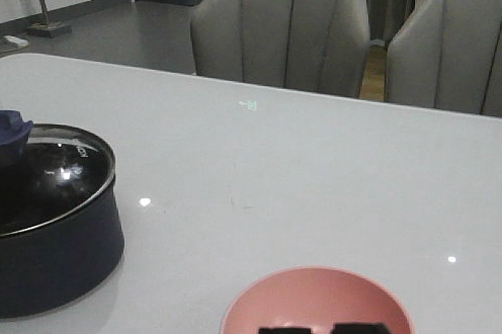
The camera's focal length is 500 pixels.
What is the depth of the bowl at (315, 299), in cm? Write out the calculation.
Real size ≈ 13.3 cm
Edges: (221, 327), (401, 305)
Apparent size = √((401 − 221)² + (327 − 305)²) = 181 px
Distance = focal length × real size ÷ apparent size = 500 × 13.3 ÷ 181 = 36.7 cm
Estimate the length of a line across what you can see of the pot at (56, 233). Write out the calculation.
Real size ≈ 17.4 cm
Edges: (57, 124), (57, 306)
Apparent size = 306 − 124 = 182 px
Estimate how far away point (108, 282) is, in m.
0.467
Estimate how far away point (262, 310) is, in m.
0.392
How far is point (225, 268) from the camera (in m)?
0.490
